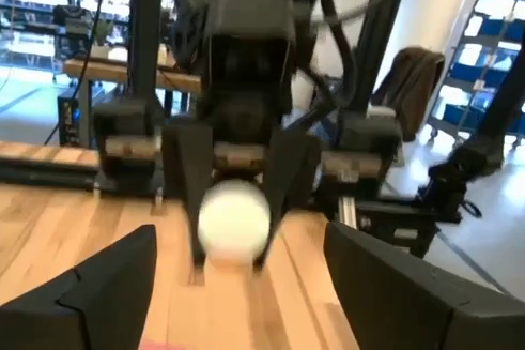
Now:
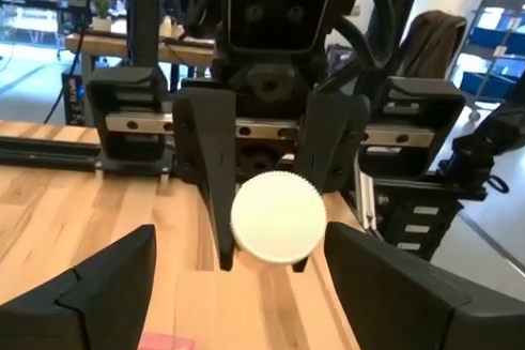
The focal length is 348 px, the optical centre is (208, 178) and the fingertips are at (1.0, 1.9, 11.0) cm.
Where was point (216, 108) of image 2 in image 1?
[197, 139]
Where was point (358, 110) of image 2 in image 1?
[315, 145]
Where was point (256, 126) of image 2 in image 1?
[231, 157]
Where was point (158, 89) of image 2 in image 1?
[151, 120]
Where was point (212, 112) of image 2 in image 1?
[194, 143]
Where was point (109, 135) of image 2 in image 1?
[107, 159]
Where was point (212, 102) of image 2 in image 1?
[194, 134]
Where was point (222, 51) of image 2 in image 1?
[205, 92]
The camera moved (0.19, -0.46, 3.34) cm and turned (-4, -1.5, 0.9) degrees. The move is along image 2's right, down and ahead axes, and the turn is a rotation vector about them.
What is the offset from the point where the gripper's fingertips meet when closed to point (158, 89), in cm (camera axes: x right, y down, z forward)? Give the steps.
Match in image 1: (151, 120)
Lens distortion: small, but the parallax is too slight for a reliable depth
Estimated depth ≈ 17.9 cm
Right of the camera = (x - centre x) * depth / focal length = (158 - 208) * 17.9 / 348 = -2.6 cm
Down from the camera = (y - centre y) * depth / focal length = (89 - 178) * 17.9 / 348 = -4.6 cm
From the fingertips = (right, down, depth) - fingertips = (-2.6, -4.6, 17.9) - (1.0, 1.9, 11.0) = (-3.6, -6.5, 6.9) cm
Would closing now pinch that exact spot? no
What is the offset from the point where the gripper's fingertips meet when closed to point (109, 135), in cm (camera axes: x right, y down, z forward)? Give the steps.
Match in image 1: (107, 159)
Lens distortion: small
With the camera's turn undone = (107, 159) rotated by (4, 1.5, -0.9) degrees = (116, 136)
Disparity in x = 116 - 109 = 7 px, too small to triangulate
Estimated depth ≈ 19.4 cm
Right of the camera = (x - centre x) * depth / focal length = (109 - 208) * 19.4 / 348 = -5.5 cm
Down from the camera = (y - centre y) * depth / focal length = (135 - 178) * 19.4 / 348 = -2.4 cm
From the fingertips = (right, down, depth) - fingertips = (-5.5, -2.4, 19.4) - (1.0, 1.9, 11.0) = (-6.5, -4.3, 8.4) cm
Would closing now pinch that exact spot? no
